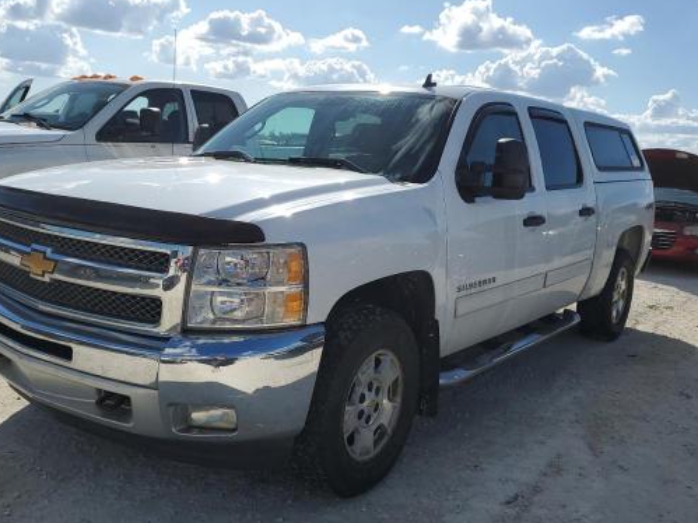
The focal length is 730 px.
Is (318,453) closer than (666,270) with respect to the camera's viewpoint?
Yes

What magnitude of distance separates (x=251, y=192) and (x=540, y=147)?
246cm

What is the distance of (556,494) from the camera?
11.6 feet

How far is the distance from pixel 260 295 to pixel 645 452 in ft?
8.60

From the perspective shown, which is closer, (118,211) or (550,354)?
(118,211)

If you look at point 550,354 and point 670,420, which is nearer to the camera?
point 670,420

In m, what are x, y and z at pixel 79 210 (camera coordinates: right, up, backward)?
(-1.05, 0.20, -2.85)

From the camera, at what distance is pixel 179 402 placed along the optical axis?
8.77 ft

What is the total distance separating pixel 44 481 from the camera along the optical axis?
3242mm

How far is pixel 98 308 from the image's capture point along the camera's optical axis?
9.34ft

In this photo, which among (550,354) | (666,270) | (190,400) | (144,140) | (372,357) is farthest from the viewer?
(666,270)

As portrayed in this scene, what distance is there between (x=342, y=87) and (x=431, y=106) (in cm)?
81

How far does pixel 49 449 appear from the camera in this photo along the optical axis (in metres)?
3.54

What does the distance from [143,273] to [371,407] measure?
1234mm

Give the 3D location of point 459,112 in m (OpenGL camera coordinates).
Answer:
(0.60, 0.80, -3.99)

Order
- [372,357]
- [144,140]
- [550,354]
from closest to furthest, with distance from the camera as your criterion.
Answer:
1. [372,357]
2. [550,354]
3. [144,140]

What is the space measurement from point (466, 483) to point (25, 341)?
2.13m

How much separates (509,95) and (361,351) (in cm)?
230

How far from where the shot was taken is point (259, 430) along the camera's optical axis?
2.76 meters

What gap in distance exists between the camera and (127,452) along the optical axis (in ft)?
11.7

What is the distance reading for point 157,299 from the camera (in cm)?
271

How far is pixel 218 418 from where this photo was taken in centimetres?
275

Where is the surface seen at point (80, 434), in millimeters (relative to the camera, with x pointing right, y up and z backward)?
(-1372, -882, -3709)
